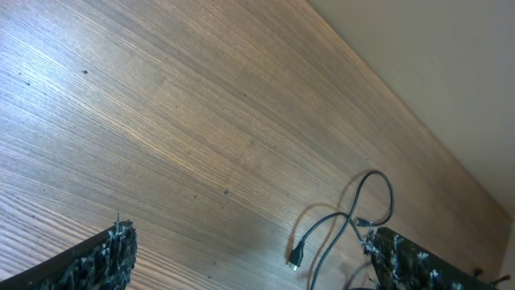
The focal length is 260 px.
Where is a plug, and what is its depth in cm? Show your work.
Location: (298, 253)
Endpoints: (292, 269), (301, 240)
Apparent span = sqrt((301 - 292)^2 + (269 - 240)^2) = 30 px
Actual span: about 5.3 cm
Depth = focal length * actual span / apparent span = 260 * 5.3 / 30 = 45.9 cm
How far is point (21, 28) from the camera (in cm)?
30.9
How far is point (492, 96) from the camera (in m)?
0.485
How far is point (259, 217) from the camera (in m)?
0.446
